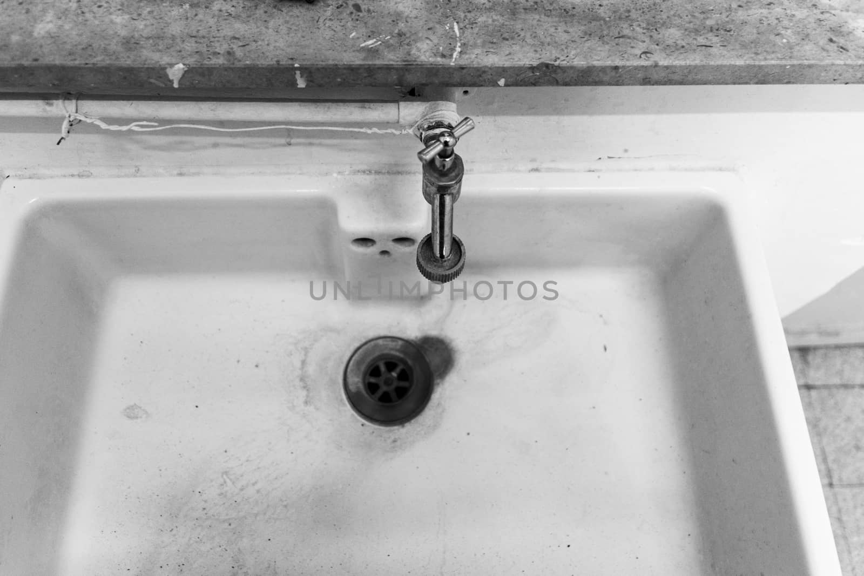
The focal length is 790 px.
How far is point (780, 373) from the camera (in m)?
0.64
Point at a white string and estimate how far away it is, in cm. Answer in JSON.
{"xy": [155, 125], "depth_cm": 66.2}
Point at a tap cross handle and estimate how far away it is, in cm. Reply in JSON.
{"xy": [446, 141], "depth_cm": 57.9}
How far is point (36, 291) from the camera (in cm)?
69.0
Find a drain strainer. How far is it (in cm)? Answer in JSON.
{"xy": [388, 381], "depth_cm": 78.0}
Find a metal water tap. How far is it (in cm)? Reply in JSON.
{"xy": [441, 201], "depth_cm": 61.2}
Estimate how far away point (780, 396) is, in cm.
63.7
